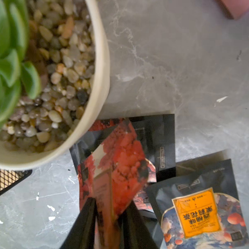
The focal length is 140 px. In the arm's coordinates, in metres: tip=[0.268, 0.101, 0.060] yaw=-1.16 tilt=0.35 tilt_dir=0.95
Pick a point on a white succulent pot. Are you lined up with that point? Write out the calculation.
White succulent pot: at (97, 103)
Where the gripper would land: (107, 204)
Error right in the image ≈ 0.002 m
Error up in the image ≈ 0.065 m
Image right, in the arm's axes = (cos(yaw), sin(yaw)) = (cos(-1.16), sin(-1.16)) = (0.399, -0.917)
Image up, in the arm's axes = (-sin(yaw), cos(yaw)) = (0.917, 0.399)
Move = error right × image right + error up × image up = 0.002 × (0.399, -0.917) + 0.065 × (0.917, 0.399) = (0.060, 0.024) m
New position = tip + move = (0.268, 0.101) + (0.060, 0.024) = (0.328, 0.125) m
Length of the move = √(0.060² + 0.024²) = 0.065 m
Lined up (within 0.02 m)? 0.065 ≥ 0.02, so no
